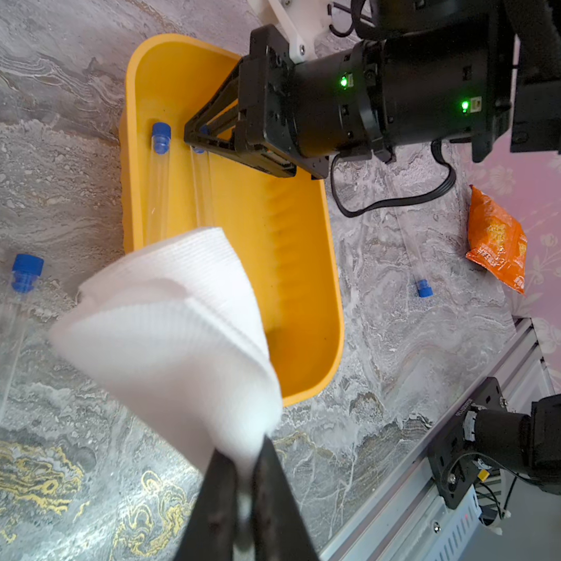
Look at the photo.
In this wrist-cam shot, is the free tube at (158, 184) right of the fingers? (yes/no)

No.

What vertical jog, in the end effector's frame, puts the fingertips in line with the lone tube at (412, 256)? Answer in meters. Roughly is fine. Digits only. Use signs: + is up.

-0.13

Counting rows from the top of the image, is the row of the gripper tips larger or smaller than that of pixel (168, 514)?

Smaller.

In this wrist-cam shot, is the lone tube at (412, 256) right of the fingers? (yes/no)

Yes.

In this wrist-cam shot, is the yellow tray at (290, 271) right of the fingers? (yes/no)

Yes.

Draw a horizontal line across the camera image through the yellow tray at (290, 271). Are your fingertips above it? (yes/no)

No.

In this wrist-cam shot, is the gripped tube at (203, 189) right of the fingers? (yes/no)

No.

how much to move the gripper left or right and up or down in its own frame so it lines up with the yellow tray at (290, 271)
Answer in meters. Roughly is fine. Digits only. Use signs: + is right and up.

(0.04, -0.07)

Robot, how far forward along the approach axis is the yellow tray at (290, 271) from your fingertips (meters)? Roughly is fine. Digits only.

0.22

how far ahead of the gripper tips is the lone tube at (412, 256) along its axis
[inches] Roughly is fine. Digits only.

14

